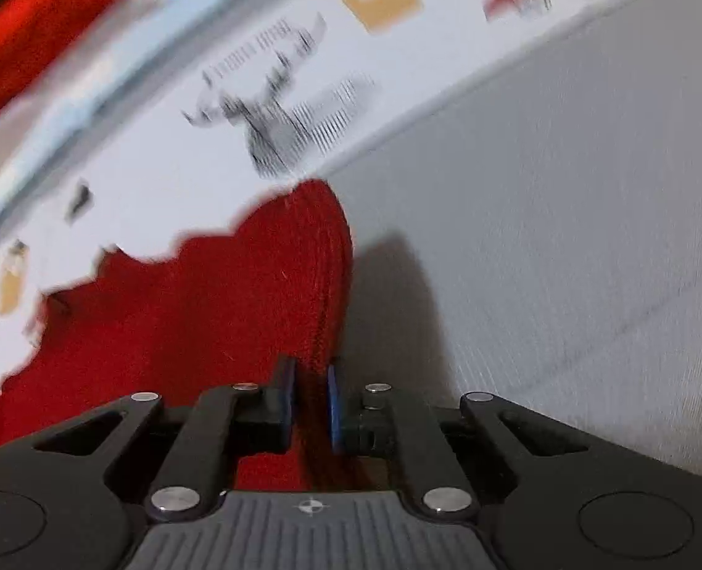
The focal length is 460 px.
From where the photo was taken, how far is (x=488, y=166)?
10.27 inches

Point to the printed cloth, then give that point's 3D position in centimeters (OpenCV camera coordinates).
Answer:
(287, 102), at (-5.5, -16.0, 38.3)

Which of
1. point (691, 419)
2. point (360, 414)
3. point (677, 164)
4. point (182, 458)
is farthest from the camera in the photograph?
point (677, 164)

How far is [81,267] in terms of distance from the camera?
0.450 m

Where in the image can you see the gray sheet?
(594, 244)

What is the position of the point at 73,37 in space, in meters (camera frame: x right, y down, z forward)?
(-0.499, -0.446, 0.643)

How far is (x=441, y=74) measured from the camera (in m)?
0.309

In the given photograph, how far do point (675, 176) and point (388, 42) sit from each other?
25.7 cm

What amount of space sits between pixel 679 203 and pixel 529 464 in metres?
0.205

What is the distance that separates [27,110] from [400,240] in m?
0.845

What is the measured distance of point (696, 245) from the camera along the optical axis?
0.184 m

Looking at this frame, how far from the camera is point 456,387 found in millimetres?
220

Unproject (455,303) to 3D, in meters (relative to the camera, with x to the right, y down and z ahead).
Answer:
(0.055, 0.010, 0.238)

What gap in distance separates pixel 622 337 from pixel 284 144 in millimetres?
284

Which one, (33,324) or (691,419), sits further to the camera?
(33,324)

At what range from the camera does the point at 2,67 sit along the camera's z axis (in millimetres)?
609

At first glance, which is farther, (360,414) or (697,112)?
(697,112)

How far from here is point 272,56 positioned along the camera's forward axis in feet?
1.413

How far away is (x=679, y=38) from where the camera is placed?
0.729ft
